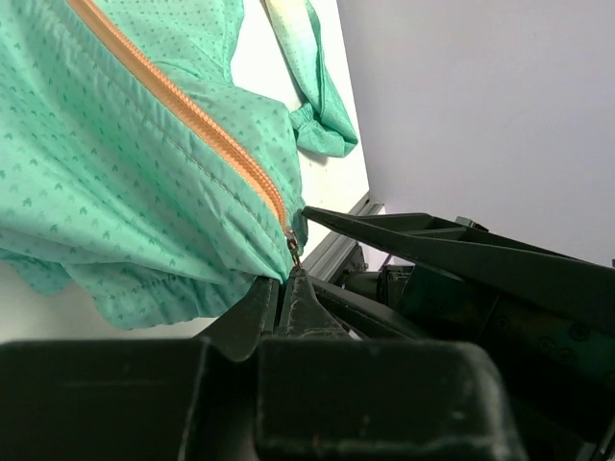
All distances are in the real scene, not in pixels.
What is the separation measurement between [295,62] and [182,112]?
1.195ft

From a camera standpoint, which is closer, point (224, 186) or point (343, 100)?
point (224, 186)

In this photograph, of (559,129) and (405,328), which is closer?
(405,328)

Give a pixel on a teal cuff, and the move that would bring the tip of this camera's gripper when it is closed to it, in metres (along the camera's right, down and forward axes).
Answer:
(322, 130), offset (0.034, -0.153, 0.346)

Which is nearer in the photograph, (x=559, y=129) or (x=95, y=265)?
(x=95, y=265)

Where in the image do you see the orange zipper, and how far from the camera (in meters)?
(183, 106), 0.137 meters

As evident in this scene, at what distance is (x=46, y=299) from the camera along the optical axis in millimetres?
205

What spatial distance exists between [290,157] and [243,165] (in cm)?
2.5

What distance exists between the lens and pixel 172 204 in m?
0.141

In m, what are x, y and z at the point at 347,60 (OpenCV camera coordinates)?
(0.088, -0.327, 0.703)

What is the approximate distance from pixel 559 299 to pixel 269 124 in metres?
0.126

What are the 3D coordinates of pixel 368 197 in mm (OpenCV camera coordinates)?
(137, -74, 757)

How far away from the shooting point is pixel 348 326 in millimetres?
154

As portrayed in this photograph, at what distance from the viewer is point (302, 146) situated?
0.475 m

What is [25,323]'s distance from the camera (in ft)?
0.640

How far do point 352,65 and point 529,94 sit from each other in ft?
1.012

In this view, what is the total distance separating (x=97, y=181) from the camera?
14.6 centimetres

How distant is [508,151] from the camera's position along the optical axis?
665 millimetres

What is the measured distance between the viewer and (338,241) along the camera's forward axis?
0.587m
